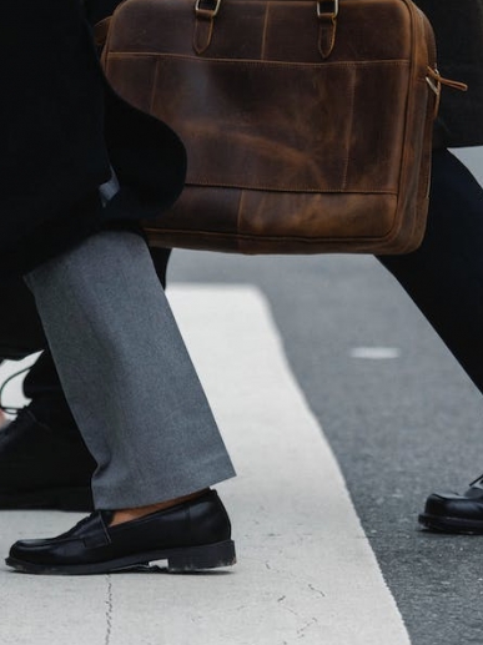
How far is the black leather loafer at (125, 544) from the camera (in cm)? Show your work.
Opposite edges: (7, 565), (231, 523)
Physical size ≈ 32.7 cm
Size in the image = √((231 - 7)² + (565 - 523)²) = 228 px
Focal length ≈ 3880 px
Distance = focal length · physical size / size in the image = 3880 · 32.7 / 228 = 556.5 cm
